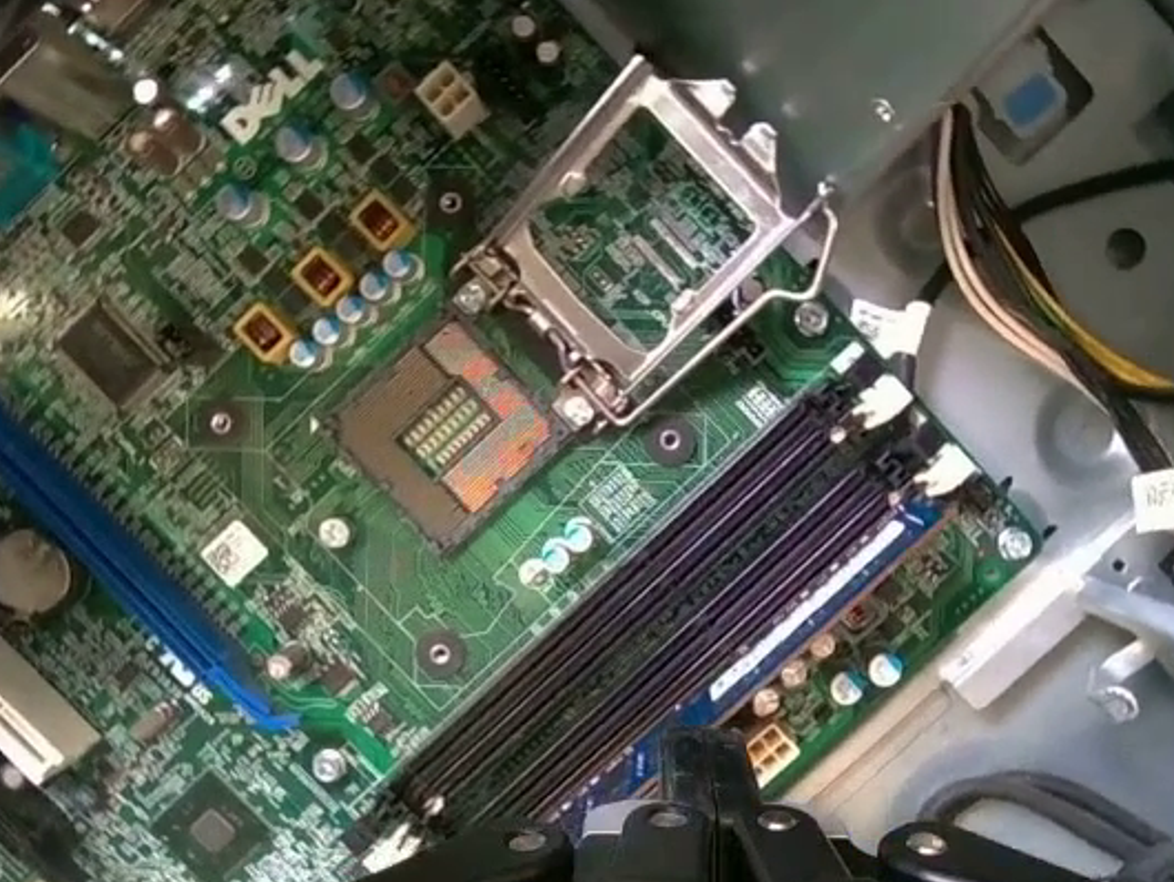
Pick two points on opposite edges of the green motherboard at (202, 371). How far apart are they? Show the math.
Actual size ≈ 15.6 cm
Edge pixels: (29, 209), (511, 661)
Size in the image = √((511 − 29)² + (661 − 209)²) = 661 px
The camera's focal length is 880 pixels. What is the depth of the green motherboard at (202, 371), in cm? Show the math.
Distance from the camera = focal length × actual size / size in the image = 880 × 15.6 / 661 = 20.8 cm
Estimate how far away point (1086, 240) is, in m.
0.21
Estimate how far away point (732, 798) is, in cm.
12.8
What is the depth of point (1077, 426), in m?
0.22
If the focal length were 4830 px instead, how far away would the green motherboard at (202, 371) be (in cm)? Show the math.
Distance from the camera = focal length × actual size / size in the image = 4830 × 15.6 / 661 = 114.0 cm
